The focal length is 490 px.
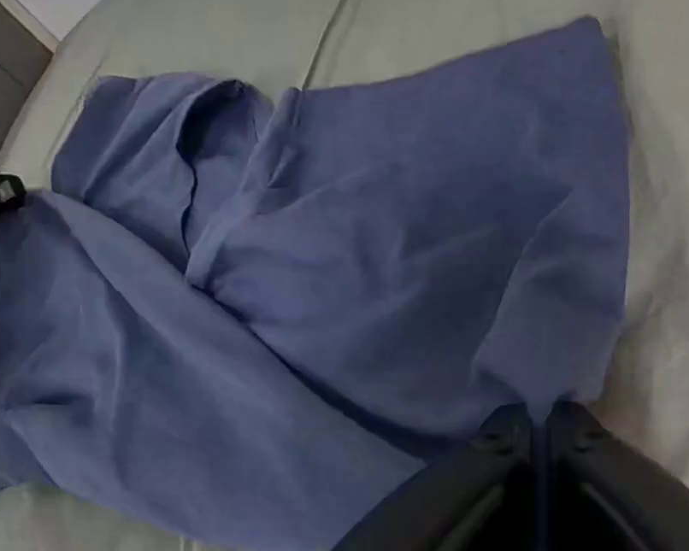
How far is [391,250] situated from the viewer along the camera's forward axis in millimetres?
183

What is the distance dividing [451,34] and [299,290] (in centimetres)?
14.2

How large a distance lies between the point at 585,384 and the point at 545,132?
0.308 ft

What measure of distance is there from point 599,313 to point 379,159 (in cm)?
11.4

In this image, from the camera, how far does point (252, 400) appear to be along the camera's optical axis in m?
0.20

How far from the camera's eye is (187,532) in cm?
21.0

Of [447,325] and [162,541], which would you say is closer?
[447,325]

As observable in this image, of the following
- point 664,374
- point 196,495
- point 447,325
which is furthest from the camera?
point 196,495

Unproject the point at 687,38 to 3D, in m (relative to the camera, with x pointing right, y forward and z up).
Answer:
(0.131, 0.142, 0.096)

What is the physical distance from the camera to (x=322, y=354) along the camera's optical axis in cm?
18.4

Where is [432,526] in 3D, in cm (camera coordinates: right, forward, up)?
(1.1, 7.0, -4.0)

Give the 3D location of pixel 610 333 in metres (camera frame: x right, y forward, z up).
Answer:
(0.077, 0.128, -0.019)

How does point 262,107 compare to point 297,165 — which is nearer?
point 297,165

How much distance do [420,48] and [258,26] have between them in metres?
0.18

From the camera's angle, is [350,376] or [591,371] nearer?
[591,371]

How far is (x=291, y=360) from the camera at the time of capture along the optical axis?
193 millimetres

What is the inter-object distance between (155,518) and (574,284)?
22.3 cm

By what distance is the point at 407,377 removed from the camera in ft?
0.54

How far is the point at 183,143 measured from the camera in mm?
308

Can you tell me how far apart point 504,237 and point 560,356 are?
0.05m

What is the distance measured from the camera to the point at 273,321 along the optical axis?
0.20m

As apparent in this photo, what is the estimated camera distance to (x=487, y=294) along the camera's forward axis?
6.24 inches

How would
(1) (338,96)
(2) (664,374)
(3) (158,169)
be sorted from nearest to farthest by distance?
1. (2) (664,374)
2. (1) (338,96)
3. (3) (158,169)
